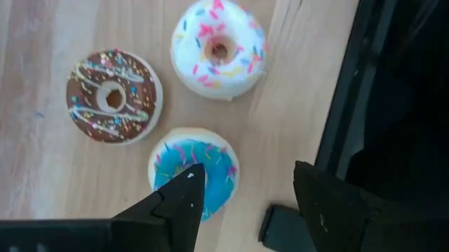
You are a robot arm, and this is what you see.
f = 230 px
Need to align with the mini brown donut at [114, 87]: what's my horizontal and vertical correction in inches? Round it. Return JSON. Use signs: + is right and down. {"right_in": -3, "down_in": -1}
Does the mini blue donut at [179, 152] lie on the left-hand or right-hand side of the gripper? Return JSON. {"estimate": "left"}
